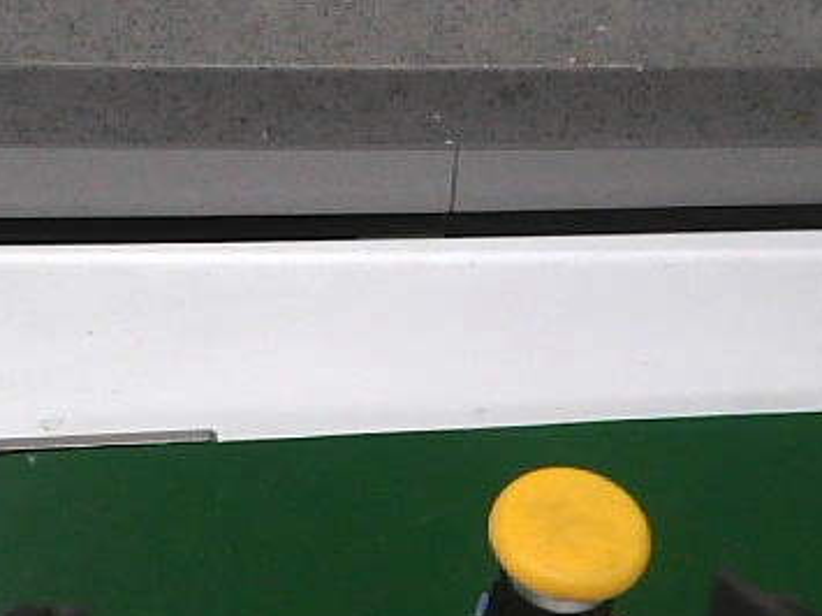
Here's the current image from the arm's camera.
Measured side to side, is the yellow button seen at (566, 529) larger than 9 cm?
Nope.
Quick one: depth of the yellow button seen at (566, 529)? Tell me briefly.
The yellow button seen at (566, 529) is at a depth of 26.7 cm.
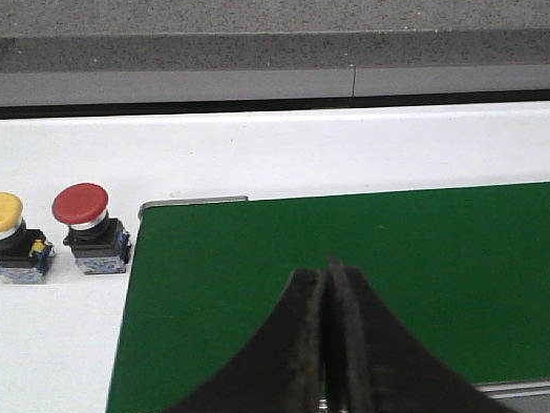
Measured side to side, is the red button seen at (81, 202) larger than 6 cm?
Nope.
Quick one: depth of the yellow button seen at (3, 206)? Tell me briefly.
The yellow button seen at (3, 206) is at a depth of 36.8 cm.
